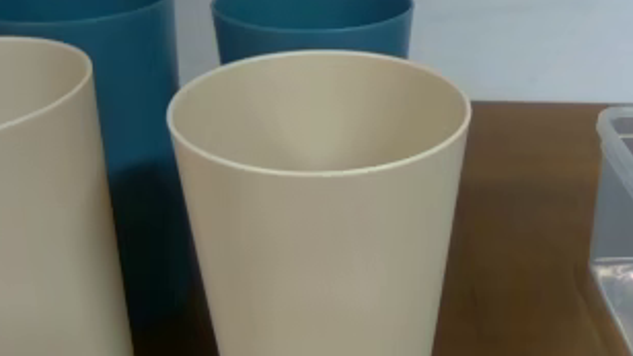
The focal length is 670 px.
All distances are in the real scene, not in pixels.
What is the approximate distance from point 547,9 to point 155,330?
0.430 metres

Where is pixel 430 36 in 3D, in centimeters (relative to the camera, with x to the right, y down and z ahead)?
(10.5, -12.9, 60.2)

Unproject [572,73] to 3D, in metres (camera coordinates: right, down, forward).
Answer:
(0.241, -0.098, 0.608)

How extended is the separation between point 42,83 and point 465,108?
162mm

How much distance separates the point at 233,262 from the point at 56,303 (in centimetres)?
7.9

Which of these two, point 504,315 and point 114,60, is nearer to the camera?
point 114,60

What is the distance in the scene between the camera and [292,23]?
0.334 meters

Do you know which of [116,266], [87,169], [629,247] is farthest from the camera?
[629,247]

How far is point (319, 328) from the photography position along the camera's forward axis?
19.5cm

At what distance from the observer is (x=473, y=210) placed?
18.09 inches

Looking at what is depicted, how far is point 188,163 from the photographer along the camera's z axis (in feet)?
0.601

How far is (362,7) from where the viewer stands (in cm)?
32.9

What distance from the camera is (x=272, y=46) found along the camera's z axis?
10.61 inches

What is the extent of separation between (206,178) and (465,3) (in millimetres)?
462

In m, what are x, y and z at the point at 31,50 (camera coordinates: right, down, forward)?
(-0.106, -0.048, 0.260)

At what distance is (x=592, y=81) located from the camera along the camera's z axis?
23.98 inches

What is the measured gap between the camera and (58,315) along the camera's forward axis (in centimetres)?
23.7

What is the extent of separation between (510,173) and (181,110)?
1.159 ft

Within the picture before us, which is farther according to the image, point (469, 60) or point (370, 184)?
point (469, 60)

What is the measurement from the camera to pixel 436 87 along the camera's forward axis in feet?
0.725

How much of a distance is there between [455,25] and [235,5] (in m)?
0.331

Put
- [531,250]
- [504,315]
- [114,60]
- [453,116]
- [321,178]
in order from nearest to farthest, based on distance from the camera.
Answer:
1. [321,178]
2. [453,116]
3. [114,60]
4. [504,315]
5. [531,250]
